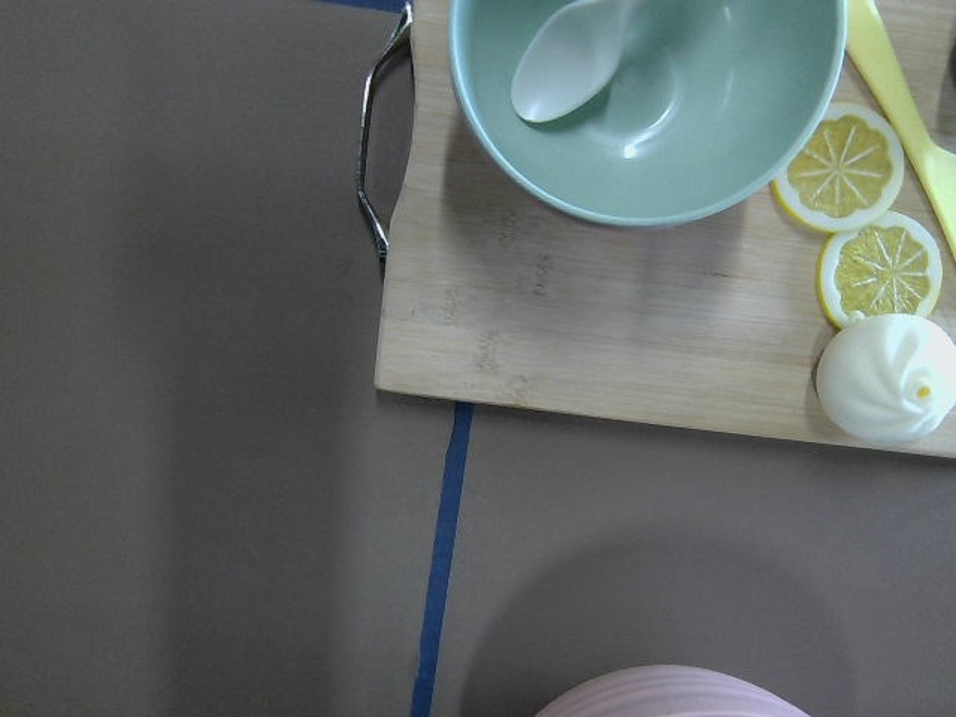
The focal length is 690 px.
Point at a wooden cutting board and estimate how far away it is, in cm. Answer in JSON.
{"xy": [523, 305], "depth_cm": 32.0}
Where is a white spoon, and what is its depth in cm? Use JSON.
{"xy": [572, 56], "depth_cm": 27.7}
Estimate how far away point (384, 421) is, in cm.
33.5
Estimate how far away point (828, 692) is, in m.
0.352
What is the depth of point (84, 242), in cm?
32.5
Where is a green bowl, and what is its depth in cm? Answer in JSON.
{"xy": [719, 93], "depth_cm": 27.9}
